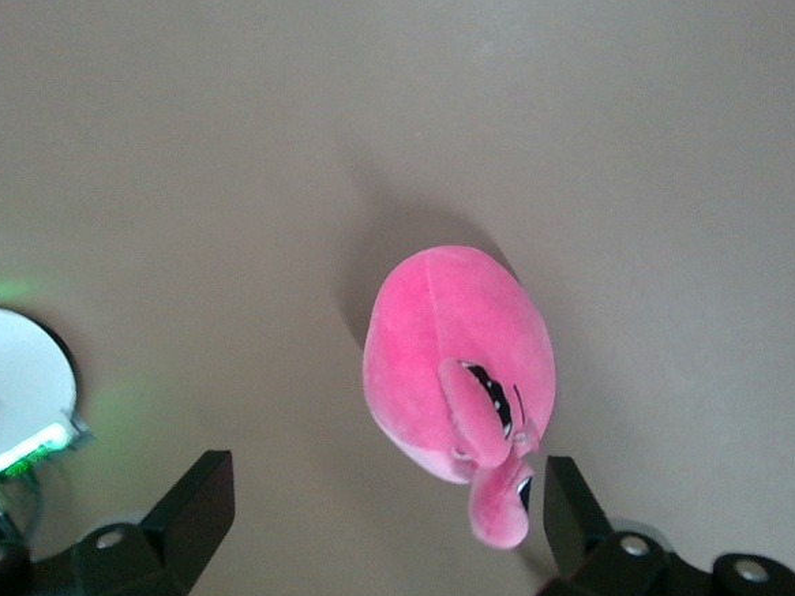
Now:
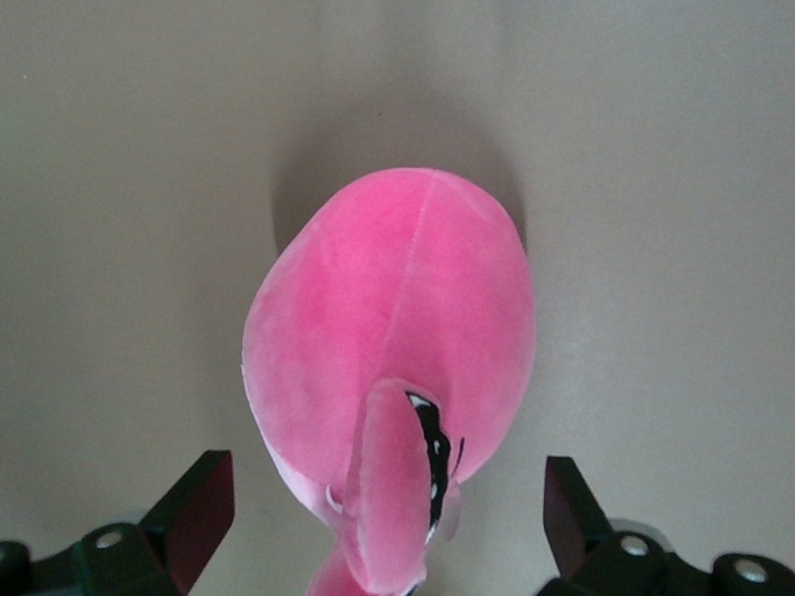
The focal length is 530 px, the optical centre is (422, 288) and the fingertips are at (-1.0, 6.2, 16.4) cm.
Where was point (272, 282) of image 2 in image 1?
[368, 356]
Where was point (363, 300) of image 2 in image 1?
[419, 335]
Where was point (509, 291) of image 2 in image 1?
[499, 292]
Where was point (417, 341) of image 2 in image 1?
[457, 340]
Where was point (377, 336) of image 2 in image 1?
[434, 349]
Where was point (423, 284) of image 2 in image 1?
[446, 310]
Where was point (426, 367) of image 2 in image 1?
[468, 351]
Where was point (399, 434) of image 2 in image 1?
[459, 378]
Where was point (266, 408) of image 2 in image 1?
[397, 425]
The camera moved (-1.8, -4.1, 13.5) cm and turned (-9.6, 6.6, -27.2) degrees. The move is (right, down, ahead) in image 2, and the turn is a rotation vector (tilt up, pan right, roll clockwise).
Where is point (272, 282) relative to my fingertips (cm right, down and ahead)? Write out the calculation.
In image 1: (368, 356)
Lens distortion: small
Without the rotation = (368, 356) rotated by (9.6, -6.6, 27.2) degrees = (303, 223)
Shift in y = 223 - 282 = -59 px
Pixels from centre = 223 - 288 = -65 px
Depth = (focal length * move down - pixels from centre * move ahead) / shift = (530 * (-4.1) - (-65) * 13.5) / (-59) = (-2173 - (-877.5)) / (-59) = -1295.5 / (-59) = 22.0 cm
Right of the camera = (x - centre x) * depth / focal length = (272 - 422) * 22.0 / 530 = -6.2 cm
Down from the camera = (y - centre y) * depth / focal length = (282 - 288) * 22.0 / 530 = -0.2 cm
From the fingertips = (right, down, depth) - fingertips = (-6.2, -0.2, 22.0) - (-1.0, 6.2, 16.4) = (-5.2, -6.4, 5.6) cm
If I closed now, would that point be between the fingertips? no
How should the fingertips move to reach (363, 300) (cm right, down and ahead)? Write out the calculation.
In image 1: (419, 335)
Lens distortion: small
Without the rotation = (419, 335) rotated by (9.6, -6.6, 27.2) degrees = (359, 228)
Shift in y = 228 - 300 = -72 px
Pixels from centre = 228 - 288 = -60 px
Depth = (focal length * move down - pixels from centre * move ahead) / shift = (530 * (-4.1) - (-60) * 13.5) / (-72) = (-2173 - (-810)) / (-72) = -1363 / (-72) = 18.9 cm
Right of the camera = (x - centre x) * depth / focal length = (363 - 422) * 18.9 / 530 = -2.1 cm
Down from the camera = (y - centre y) * depth / focal length = (300 - 288) * 18.9 / 530 = 0.4 cm
From the fingertips = (right, down, depth) - fingertips = (-2.1, 0.4, 18.9) - (-1.0, 6.2, 16.4) = (-1.1, -5.8, 2.5) cm
If I closed now, would that point be between the fingertips? no
